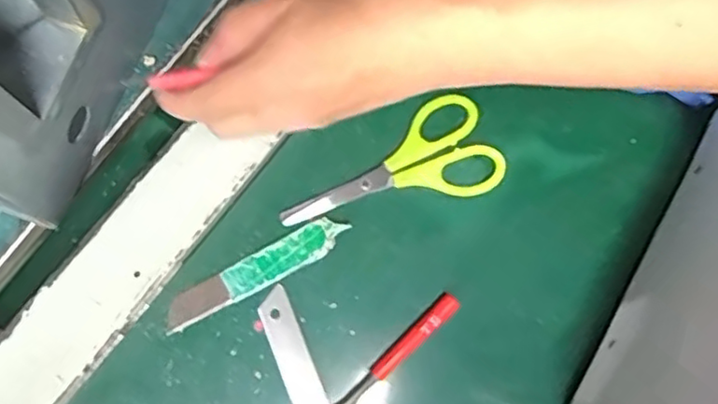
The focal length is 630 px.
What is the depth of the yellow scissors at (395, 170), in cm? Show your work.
Edges: (280, 214), (504, 178)
Real size across the view ≈ 13.1 cm
Size in pixels = √((504 − 280)² + (214 − 178)²) = 227 px
Distance = focal length × real size ÷ size in pixels = 630 × 13.1 ÷ 227 = 36.4 cm
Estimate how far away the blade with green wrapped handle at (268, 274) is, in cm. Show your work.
Edges: (166, 325), (349, 223)
Real size across the view ≈ 11.7 cm
Size in pixels = √((349 − 166)² + (325 − 223)²) = 210 px
Distance = focal length × real size ÷ size in pixels = 630 × 11.7 ÷ 210 = 35.1 cm
